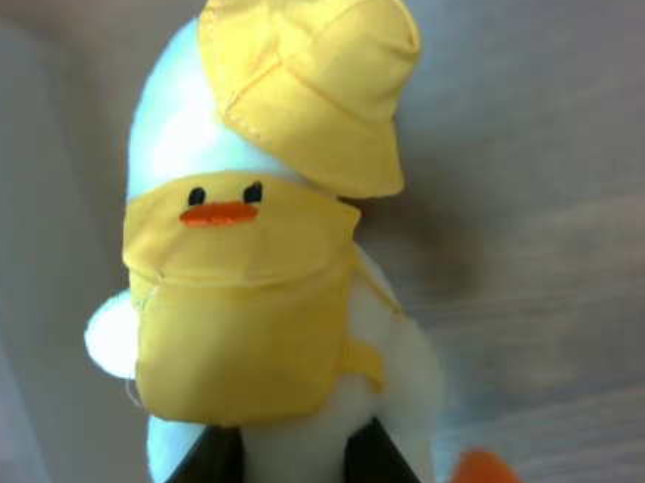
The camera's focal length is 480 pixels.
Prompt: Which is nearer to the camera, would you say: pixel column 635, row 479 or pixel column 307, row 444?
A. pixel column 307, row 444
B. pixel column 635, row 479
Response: A

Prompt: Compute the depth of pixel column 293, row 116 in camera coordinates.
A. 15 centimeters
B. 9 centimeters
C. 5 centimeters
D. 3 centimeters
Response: B

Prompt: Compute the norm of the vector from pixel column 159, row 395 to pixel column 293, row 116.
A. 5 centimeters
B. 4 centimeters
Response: A

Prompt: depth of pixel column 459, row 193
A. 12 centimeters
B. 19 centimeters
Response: B

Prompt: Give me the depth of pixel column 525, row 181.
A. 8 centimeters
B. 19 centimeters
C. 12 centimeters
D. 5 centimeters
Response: B

